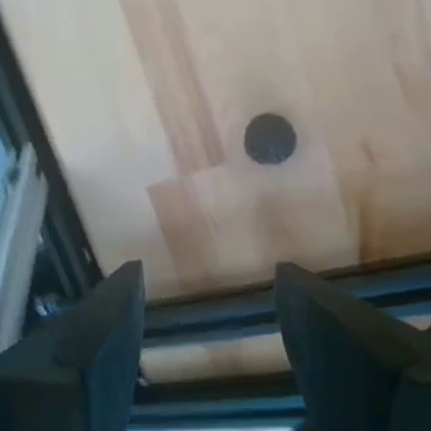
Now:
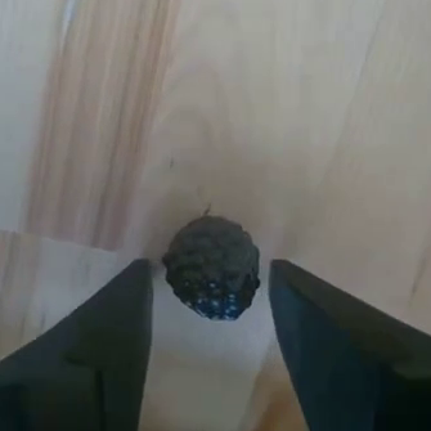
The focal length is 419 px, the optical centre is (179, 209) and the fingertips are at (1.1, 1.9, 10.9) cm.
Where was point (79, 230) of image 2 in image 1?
[203, 162]
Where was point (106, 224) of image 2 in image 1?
[212, 151]
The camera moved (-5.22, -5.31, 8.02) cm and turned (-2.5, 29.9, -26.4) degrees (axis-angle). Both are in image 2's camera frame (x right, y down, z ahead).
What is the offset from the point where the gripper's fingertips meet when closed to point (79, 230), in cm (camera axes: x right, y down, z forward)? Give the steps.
Same point in image 1: (203, 162)
Lens distortion: small
Without the rotation = (203, 162) rotated by (2.5, -29.9, 26.4) degrees = (4, 101)
Disparity in y = 101 - 230 = -129 px
Pixels from centre = 101 - 209 = -108 px
Depth = (focal length * move down - pixels from centre * move ahead) / disparity = (419 * (-5.31) - (-108) * 8.02) / (-129) = (-2224.89 - (-866.16)) / (-129) = -1358.73 / (-129) = 10.5 cm
Right of the camera = (x - centre x) * depth / focal length = (79 - 179) * 10.5 / 419 = -2.5 cm
Down from the camera = (y - centre y) * depth / focal length = (230 - 209) * 10.5 / 419 = 0.5 cm
Offset = (right, down, depth) - fingertips = (-2.5, 0.5, 10.5) - (1.1, 1.9, 10.9) = (-3.6, -1.4, -0.4) cm
If I closed now, would that point be between the fingertips? maybe
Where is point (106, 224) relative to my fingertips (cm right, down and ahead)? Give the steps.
Same point in image 1: (212, 151)
Lens distortion: small
Without the rotation = (212, 151) rotated by (2.5, -29.9, 26.4) degrees = (19, 96)
Disparity in y = 96 - 224 = -128 px
Pixels from centre = 96 - 209 = -113 px
Depth = (focal length * move down - pixels from centre * move ahead) / disparity = (419 * (-5.31) - (-113) * 8.02) / (-128) = (-2224.89 - (-906.26)) / (-128) = -1318.63 / (-128) = 10.3 cm
Right of the camera = (x - centre x) * depth / focal length = (106 - 179) * 10.3 / 419 = -1.8 cm
Down from the camera = (y - centre y) * depth / focal length = (224 - 209) * 10.3 / 419 = 0.4 cm
Offset = (right, down, depth) - fingertips = (-1.8, 0.4, 10.3) - (1.1, 1.9, 10.9) = (-2.9, -1.5, -0.6) cm
If I closed now, would that point be between the fingertips? maybe
